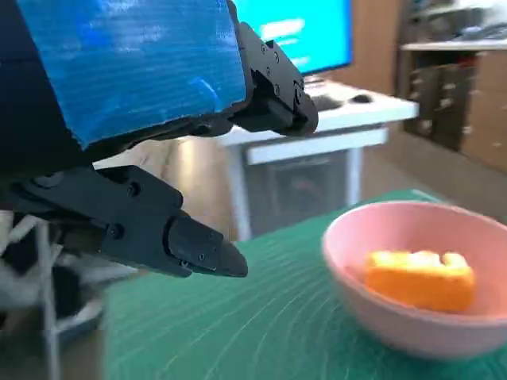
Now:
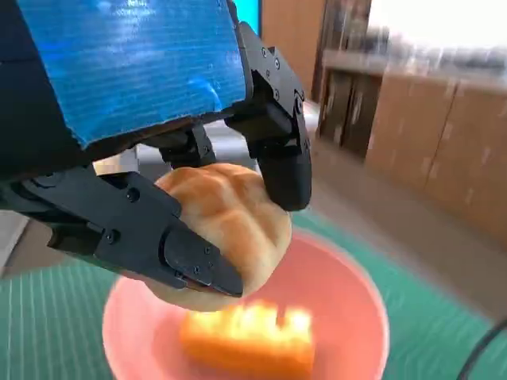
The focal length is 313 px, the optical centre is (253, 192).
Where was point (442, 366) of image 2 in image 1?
out of view
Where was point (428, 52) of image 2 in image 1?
out of view
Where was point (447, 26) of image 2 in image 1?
out of view
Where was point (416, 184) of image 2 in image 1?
out of view
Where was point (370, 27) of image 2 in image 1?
[458, 2]
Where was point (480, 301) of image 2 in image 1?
out of view
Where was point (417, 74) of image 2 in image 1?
out of view
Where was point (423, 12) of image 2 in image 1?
out of view
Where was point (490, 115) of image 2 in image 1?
out of view
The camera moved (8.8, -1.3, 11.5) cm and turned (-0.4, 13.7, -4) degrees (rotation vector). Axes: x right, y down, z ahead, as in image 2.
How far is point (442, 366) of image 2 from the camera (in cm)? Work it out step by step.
In image 1: out of view, so can't triangulate
Estimated depth ≈ 28.5 cm
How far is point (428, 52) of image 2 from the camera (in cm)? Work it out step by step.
In image 1: out of view, so can't triangulate
Estimated depth ≈ 207.7 cm
